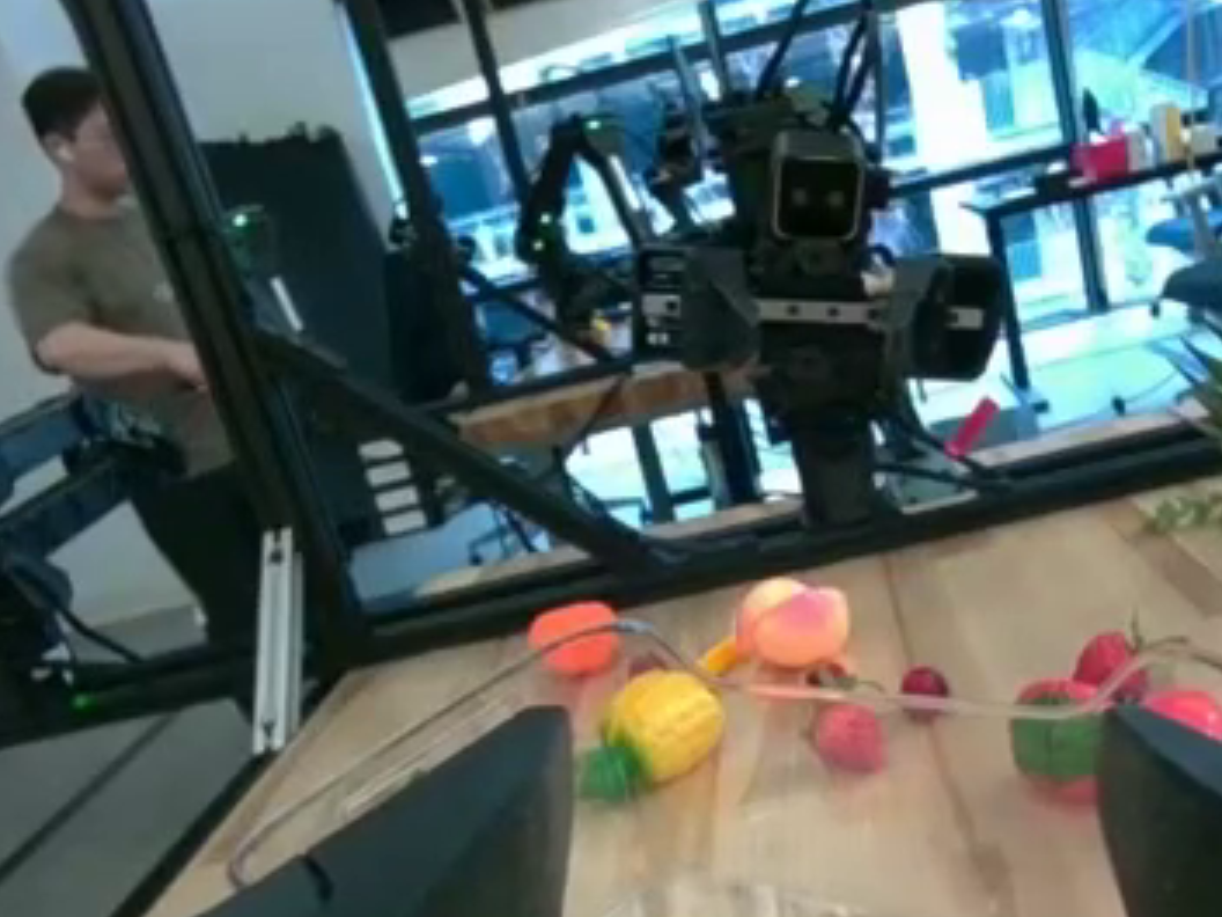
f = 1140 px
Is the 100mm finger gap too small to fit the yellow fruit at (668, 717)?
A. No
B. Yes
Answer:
A. No
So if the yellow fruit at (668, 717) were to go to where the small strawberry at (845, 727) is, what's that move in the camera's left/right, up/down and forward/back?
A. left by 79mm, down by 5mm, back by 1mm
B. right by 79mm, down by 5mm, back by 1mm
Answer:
B. right by 79mm, down by 5mm, back by 1mm
